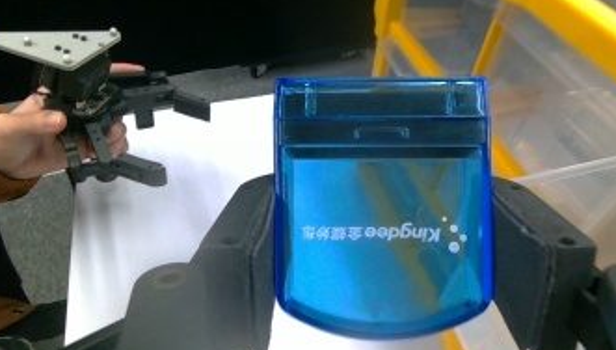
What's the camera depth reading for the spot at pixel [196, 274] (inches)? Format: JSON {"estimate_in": 3}
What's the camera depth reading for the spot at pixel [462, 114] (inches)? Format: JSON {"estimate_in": 3}
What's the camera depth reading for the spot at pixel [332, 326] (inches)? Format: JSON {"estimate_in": 3}
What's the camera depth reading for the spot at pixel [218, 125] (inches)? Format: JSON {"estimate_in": 23}
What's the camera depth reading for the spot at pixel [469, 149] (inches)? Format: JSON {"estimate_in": 3}
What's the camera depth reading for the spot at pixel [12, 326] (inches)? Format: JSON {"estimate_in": 21}
